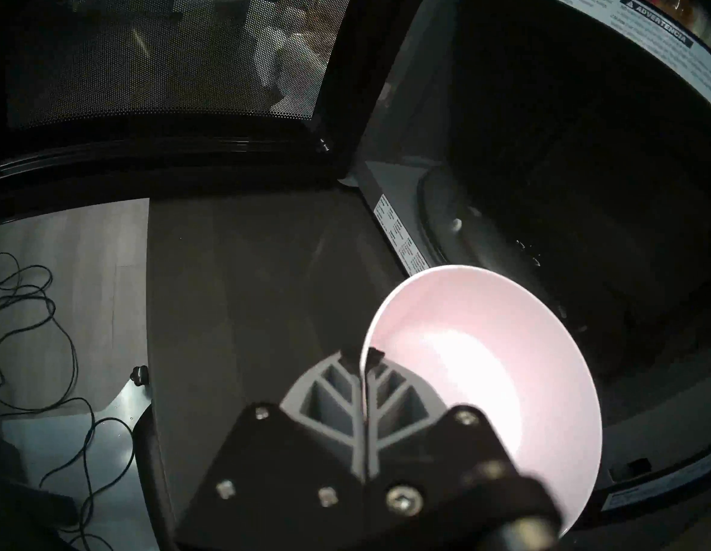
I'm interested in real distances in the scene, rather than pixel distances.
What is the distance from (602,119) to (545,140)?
0.097 meters

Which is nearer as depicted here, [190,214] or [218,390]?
[218,390]

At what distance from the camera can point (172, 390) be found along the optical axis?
182 millimetres

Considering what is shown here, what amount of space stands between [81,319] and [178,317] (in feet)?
3.586

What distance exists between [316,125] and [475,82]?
0.201 meters

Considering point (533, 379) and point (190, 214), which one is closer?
point (533, 379)

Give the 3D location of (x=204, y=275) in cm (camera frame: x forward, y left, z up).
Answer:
(24.2, 12.8, 0.0)

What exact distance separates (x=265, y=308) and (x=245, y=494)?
0.200m

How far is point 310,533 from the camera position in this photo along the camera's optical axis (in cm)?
4.4

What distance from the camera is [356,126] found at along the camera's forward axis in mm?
319

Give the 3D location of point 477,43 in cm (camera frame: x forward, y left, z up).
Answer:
(27.8, -13.2, 25.2)

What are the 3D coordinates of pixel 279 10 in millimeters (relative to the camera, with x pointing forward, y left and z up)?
(199, 61, 208)

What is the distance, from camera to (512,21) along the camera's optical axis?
0.260 m

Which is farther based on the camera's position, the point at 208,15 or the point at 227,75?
the point at 227,75

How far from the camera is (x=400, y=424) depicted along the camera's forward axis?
88mm

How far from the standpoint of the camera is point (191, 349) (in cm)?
20.2

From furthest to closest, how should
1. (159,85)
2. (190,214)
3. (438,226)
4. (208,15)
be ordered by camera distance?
(438,226) → (190,214) → (159,85) → (208,15)

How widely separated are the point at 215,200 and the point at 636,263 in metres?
0.572

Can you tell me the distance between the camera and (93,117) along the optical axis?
18.7 cm

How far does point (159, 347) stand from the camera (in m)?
0.195

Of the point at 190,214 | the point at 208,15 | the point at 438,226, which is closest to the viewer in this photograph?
the point at 208,15

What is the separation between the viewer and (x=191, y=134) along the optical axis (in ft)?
0.795

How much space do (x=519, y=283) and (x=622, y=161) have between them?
0.295 metres
